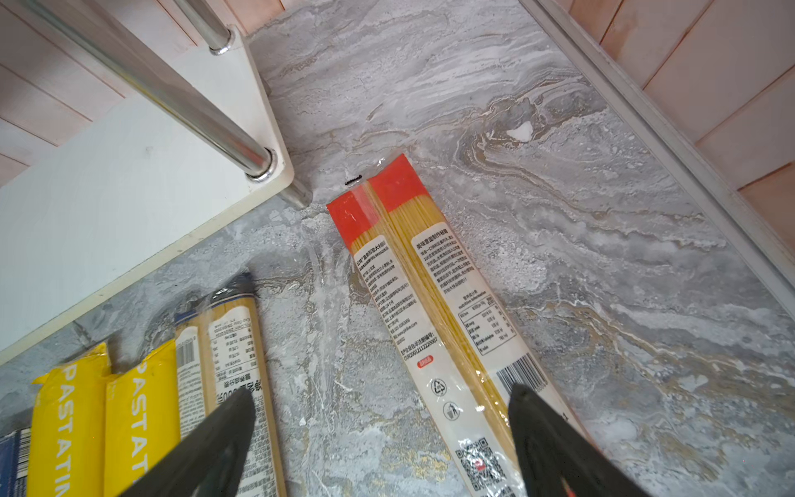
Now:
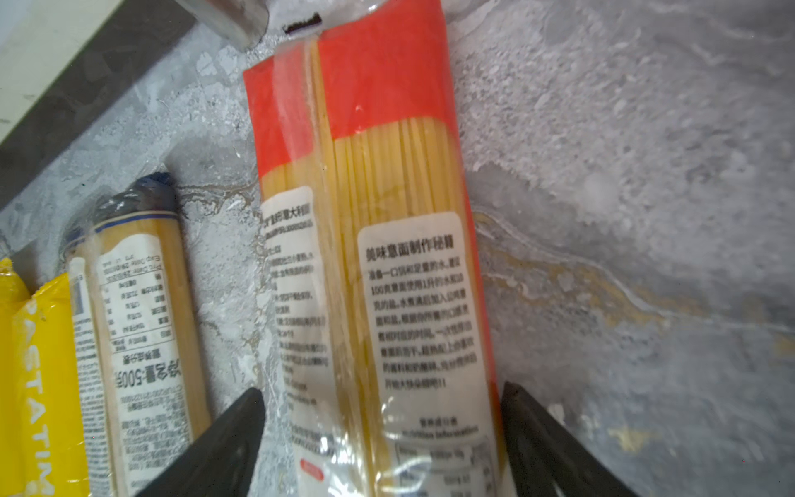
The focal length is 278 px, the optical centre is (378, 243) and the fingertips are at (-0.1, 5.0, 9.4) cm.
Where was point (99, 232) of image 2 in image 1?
[213, 307]
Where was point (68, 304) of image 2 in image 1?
[174, 360]
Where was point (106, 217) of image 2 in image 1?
[220, 298]
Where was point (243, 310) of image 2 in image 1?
[298, 346]
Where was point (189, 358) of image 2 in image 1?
[264, 381]
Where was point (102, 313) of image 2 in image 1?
[209, 357]
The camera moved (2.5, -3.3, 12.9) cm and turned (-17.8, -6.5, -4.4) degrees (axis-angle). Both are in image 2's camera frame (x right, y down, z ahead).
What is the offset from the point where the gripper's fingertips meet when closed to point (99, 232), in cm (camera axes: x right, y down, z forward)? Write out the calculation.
Match in image 1: (213, 307)
Lens distortion: small
Without the rotation = (213, 307) rotated by (17.8, 6.5, 4.4) degrees = (254, 208)
Disparity in x = 254 - 99 = 155 px
Pixels from centre = 254 - 378 = -124 px
Depth = (focal length · move right - pixels from centre · move ahead) / disparity = (278 · 2.5 - (-124) · 12.9) / 155 = (695 - (-1599.6)) / 155 = 2294.6 / 155 = 14.8 cm
Right of the camera = (x - centre x) · depth / focal length = (99 - 378) · 14.8 / 278 = -14.9 cm
Down from the camera = (y - centre y) · depth / focal length = (232 - 243) · 14.8 / 278 = -0.6 cm
From the fingertips = (right, down, depth) - fingertips = (-14.9, -0.6, 14.8) - (-0.1, 5.0, 9.4) = (-14.8, -5.6, 5.4) cm
Between the fingers? no
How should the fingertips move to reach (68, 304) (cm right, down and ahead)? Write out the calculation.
Match in image 1: (174, 360)
Lens distortion: small
Without the rotation = (174, 360) rotated by (17.8, 6.5, 4.4) degrees = (226, 251)
Disparity in x = 226 - 68 = 158 px
Pixels from centre = 226 - 378 = -152 px
Depth = (focal length · move right - pixels from centre · move ahead) / disparity = (278 · 2.5 - (-152) · 12.9) / 158 = (695 - (-1960.8)) / 158 = 2655.8 / 158 = 16.8 cm
Right of the camera ≈ -18.7 cm
Down from the camera ≈ 3.5 cm
From the fingertips = (right, down, depth) - fingertips = (-18.7, 3.5, 16.8) - (-0.1, 5.0, 9.4) = (-18.6, -1.5, 7.4) cm
Between the fingers? no
